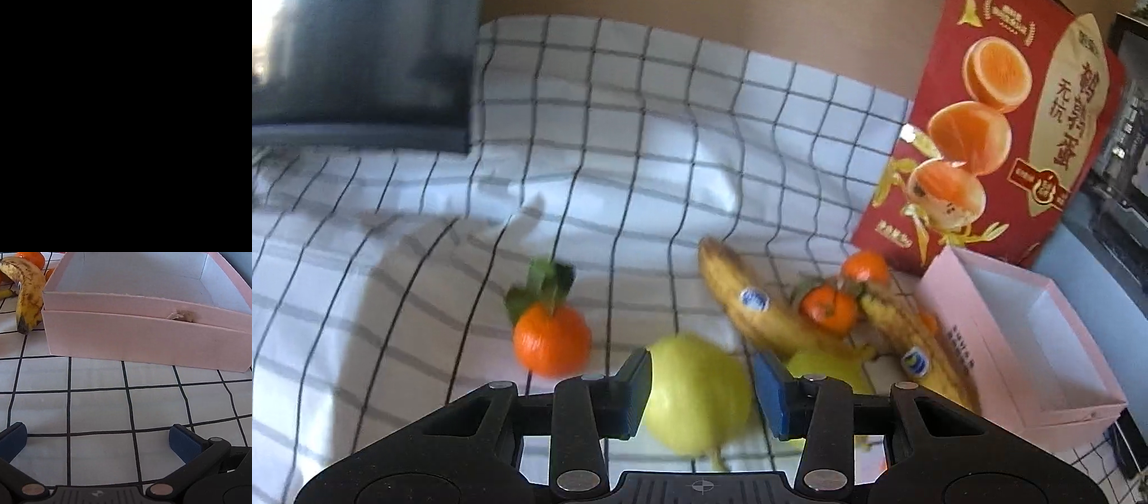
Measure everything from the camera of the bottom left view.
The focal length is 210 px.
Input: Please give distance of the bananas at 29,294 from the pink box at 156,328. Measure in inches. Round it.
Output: 5 inches or so.
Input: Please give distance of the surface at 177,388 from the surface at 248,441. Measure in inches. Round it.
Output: 3 inches or so.
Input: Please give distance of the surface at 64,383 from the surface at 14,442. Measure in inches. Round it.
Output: 3 inches or so.
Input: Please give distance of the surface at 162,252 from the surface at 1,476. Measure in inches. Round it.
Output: 13 inches or so.
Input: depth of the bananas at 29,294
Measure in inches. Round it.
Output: Roughly 8 inches from the viewpoint.
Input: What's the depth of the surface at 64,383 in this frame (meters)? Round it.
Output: Looks like 0.18 meters.
